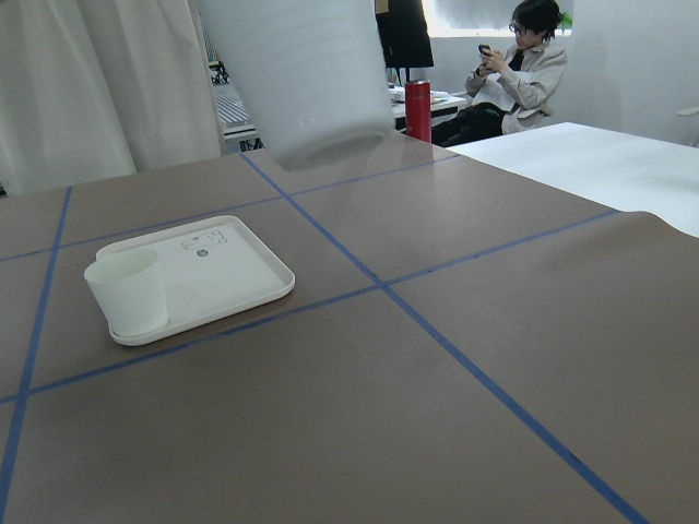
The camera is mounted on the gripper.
Which is at less depth: the cup @ (125, 281) or the tray? Reply in plain English. Should be the cup.
Estimate the true distance between the cup @ (125, 281) and the tray @ (220, 270). [m] Reply in plain English. Roughly 0.189 m.
Report the longest visible dimension of the cup @ (125, 281). [m] Reply in plain English. 0.096 m, roughly.
